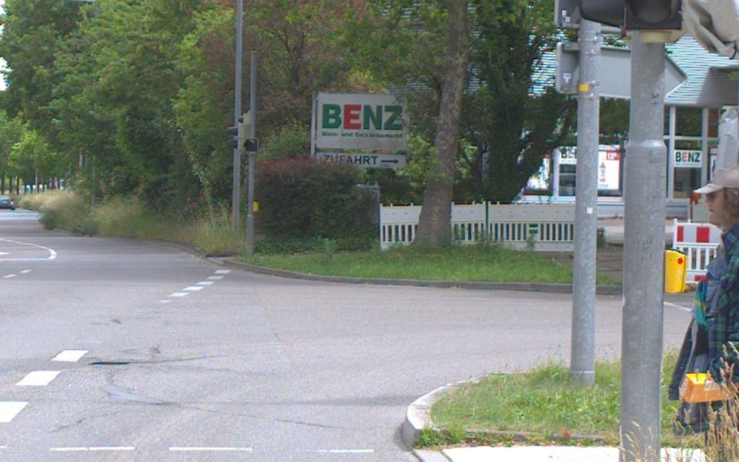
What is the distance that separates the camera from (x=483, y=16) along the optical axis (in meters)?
51.7

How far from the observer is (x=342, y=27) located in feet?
209

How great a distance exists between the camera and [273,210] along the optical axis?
56104 millimetres

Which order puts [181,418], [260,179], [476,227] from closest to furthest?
[181,418]
[476,227]
[260,179]

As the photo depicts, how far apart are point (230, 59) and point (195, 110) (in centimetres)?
450

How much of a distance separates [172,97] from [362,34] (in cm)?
2209

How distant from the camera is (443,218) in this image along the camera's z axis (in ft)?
178

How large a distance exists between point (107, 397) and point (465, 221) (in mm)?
31933

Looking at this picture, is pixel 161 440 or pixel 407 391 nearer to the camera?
pixel 161 440

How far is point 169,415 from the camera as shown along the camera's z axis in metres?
18.5

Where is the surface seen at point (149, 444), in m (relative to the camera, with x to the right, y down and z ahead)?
(-1.34, 1.30, 16.39)

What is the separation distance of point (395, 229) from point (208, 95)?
337 inches

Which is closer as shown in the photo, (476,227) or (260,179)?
(476,227)

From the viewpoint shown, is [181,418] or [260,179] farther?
[260,179]

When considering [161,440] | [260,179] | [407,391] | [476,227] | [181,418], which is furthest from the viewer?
[260,179]

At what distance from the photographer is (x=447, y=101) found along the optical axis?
58.6 metres

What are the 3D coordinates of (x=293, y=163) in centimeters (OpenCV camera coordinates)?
(-166, -147, 5846)

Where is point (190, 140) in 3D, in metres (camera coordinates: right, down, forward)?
(-5.28, -2.65, 79.19)

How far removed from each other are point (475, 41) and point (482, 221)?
4.28m

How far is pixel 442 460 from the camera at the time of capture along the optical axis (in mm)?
15594

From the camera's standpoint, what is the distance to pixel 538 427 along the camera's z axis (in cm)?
1646

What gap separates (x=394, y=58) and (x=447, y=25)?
423 centimetres

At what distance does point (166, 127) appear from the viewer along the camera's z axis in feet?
258
